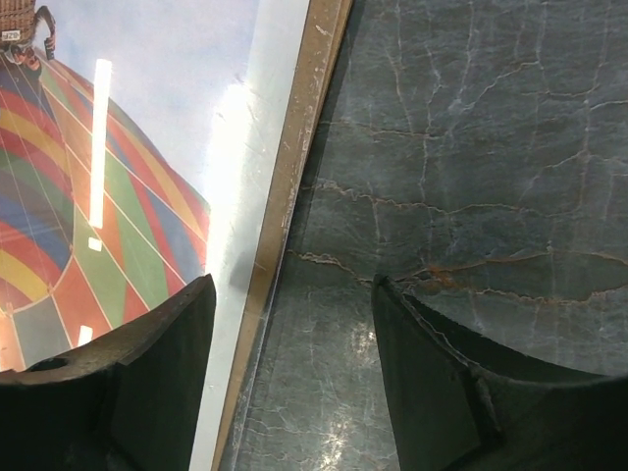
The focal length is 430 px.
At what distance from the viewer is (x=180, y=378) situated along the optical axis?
0.335 ft

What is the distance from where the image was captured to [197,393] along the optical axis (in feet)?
0.396

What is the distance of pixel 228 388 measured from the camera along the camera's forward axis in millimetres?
176

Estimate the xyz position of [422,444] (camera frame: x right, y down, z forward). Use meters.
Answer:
(0.023, 0.045, 0.091)

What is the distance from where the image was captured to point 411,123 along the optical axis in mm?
137

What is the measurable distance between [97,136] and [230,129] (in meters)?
0.058

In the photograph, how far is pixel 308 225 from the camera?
155mm

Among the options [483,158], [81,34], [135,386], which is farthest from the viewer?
[81,34]

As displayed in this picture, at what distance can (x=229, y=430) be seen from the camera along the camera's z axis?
182 millimetres

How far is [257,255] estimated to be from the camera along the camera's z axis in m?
0.157

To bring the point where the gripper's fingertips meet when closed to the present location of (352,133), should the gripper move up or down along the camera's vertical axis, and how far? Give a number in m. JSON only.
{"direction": "up", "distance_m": 0.051}

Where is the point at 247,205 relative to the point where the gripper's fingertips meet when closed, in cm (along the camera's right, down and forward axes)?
(-1.6, -2.8, 0.4)

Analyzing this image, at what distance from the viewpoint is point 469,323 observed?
148 mm

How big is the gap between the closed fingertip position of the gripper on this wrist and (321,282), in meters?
0.014

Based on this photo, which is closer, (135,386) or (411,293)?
(135,386)

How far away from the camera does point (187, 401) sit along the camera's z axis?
0.359 ft

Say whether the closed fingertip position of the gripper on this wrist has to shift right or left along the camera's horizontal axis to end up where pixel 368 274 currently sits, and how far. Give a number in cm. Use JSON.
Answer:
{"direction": "right", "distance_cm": 2.7}

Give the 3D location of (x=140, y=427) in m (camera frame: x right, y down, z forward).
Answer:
(-0.032, 0.036, 0.078)

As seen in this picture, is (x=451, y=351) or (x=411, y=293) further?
(x=411, y=293)

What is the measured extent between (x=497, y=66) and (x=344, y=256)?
0.077 meters

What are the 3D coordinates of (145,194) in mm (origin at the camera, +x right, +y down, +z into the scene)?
(-66, -16, 164)

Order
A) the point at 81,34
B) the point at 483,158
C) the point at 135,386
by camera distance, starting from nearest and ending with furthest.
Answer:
1. the point at 135,386
2. the point at 483,158
3. the point at 81,34

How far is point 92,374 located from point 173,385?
3.6 centimetres

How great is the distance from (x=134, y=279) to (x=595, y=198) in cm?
16.8

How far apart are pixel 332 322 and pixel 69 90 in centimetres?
13.6

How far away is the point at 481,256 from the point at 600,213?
36 millimetres

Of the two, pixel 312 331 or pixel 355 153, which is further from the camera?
pixel 312 331
